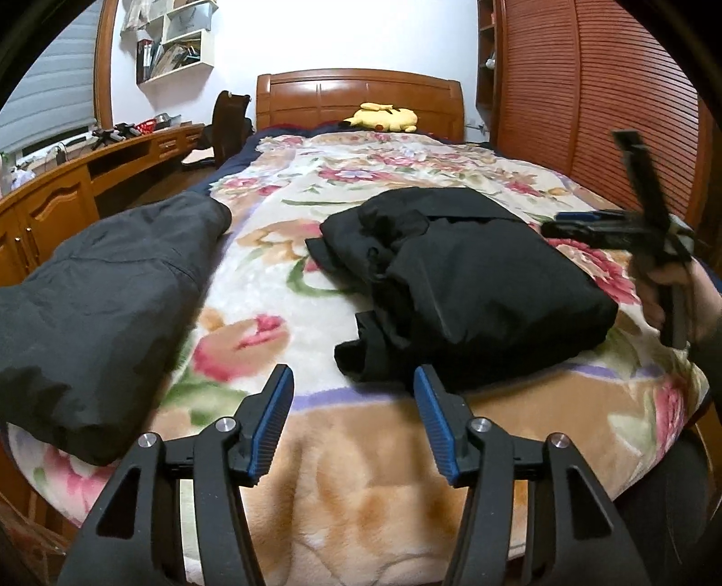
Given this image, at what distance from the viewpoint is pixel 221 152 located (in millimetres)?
1017

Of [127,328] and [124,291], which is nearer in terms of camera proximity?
[127,328]

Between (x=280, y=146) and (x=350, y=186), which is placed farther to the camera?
(x=280, y=146)

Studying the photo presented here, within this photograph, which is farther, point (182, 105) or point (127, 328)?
point (182, 105)

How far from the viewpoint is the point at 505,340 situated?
151 millimetres

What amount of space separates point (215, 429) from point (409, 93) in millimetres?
2033

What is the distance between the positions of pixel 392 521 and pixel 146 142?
61.89 inches

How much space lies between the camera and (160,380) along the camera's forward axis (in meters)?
0.164

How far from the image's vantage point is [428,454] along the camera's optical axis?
0.426 feet

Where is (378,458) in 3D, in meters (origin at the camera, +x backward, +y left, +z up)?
(-0.128, -0.010, -0.086)

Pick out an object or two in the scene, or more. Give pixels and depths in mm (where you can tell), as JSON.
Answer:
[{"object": "headboard", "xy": [358, 96], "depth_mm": 1485}, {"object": "yellow plush toy", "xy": [383, 118], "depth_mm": 1418}, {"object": "black coat", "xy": [473, 288], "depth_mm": 166}, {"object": "floral blanket", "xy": [287, 288], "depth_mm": 277}, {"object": "dark grey garment", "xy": [93, 288]}]

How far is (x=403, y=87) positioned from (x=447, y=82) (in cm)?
34.4

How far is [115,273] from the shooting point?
0.187 meters

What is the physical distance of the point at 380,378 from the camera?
0.160m

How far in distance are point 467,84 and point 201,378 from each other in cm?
229.0

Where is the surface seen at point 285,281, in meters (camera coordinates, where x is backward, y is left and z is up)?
(-0.287, 0.079, 0.012)

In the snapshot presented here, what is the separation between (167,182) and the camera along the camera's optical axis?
1.074 meters

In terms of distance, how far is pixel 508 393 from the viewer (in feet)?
0.534
